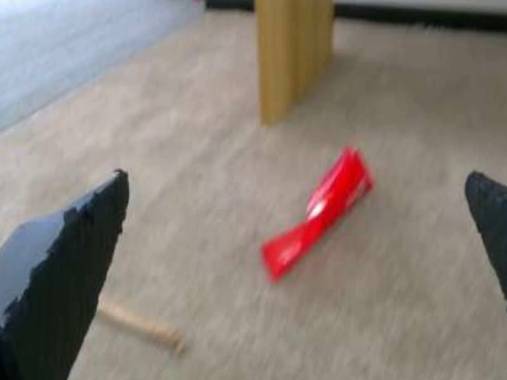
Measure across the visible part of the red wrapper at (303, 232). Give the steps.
Actual size ≈ 20.6 cm
Opposite edges: (269, 272), (363, 162)
Size in the image = √((363 - 269)² + (272 - 162)²) = 145 px
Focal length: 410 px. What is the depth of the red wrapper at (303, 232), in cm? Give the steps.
Depth = focal length · actual size / size in the image = 410 · 20.6 / 145 = 58.2 cm
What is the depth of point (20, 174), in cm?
75.7
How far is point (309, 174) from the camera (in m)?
0.698
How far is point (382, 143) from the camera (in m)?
0.754
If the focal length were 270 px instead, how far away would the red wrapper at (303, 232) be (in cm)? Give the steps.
Depth = focal length · actual size / size in the image = 270 · 20.6 / 145 = 38.4 cm
